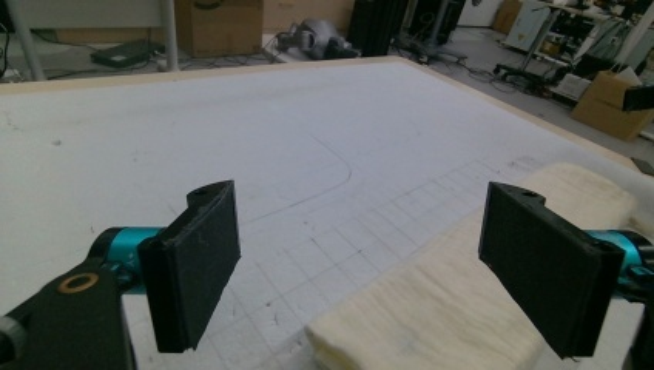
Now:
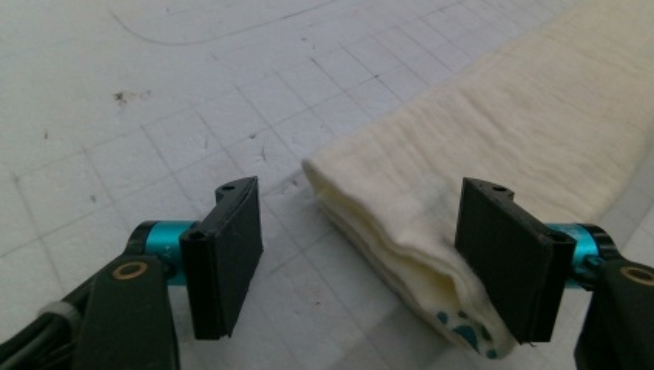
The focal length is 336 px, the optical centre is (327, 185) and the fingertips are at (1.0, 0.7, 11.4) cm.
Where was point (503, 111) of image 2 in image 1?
[449, 280]
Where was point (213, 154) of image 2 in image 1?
[239, 320]
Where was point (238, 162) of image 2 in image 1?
[257, 326]
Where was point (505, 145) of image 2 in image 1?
[453, 304]
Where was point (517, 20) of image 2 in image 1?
[465, 200]
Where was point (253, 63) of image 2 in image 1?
[269, 243]
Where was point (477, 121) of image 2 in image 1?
[430, 287]
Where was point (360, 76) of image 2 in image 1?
[347, 251]
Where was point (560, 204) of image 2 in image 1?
[498, 350]
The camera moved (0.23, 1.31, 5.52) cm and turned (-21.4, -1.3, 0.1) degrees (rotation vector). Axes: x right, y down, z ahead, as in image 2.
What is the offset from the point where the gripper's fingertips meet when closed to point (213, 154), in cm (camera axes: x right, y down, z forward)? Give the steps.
In image 1: (239, 320)
Lens distortion: small
Without the rotation = (239, 320) rotated by (21.4, 1.3, -0.1) degrees = (253, 188)
Shift in x = 253 - 213 = 40 px
Pixels from centre = 253 - 327 = -74 px
Depth = (focal length * move right - pixels from centre * move ahead) / shift = (336 * 0.23 - (-74) * 5.52) / 40 = (77.28 - (-408.48)) / 40 = 485.76 / 40 = 12.1 cm
Right of the camera = (x - centre x) * depth / focal length = (213 - 327) * 12.1 / 336 = -4.1 cm
Down from the camera = (y - centre y) * depth / focal length = (154 - 185) * 12.1 / 336 = -1.1 cm
From the fingertips = (right, down, depth) - fingertips = (-4.1, -1.1, 12.1) - (1.0, 0.7, 11.4) = (-5.1, -1.8, 0.7) cm
Would the fingertips close on that exact spot? no
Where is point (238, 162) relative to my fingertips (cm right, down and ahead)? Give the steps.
In image 1: (257, 326)
Lens distortion: small
Without the rotation = (257, 326) rotated by (21.4, 1.3, -0.1) degrees = (270, 193)
Shift in x = 270 - 238 = 32 px
Pixels from centre = 270 - 327 = -57 px
Depth = (focal length * move right - pixels from centre * move ahead) / shift = (336 * 0.23 - (-57) * 5.52) / 32 = (77.28 - (-314.64)) / 32 = 391.92 / 32 = 12.2 cm
Right of the camera = (x - centre x) * depth / focal length = (238 - 327) * 12.2 / 336 = -3.2 cm
Down from the camera = (y - centre y) * depth / focal length = (162 - 185) * 12.2 / 336 = -0.8 cm
From the fingertips = (right, down, depth) - fingertips = (-3.2, -0.8, 12.2) - (1.0, 0.7, 11.4) = (-4.2, -1.5, 0.8) cm
Would the fingertips close on that exact spot? maybe
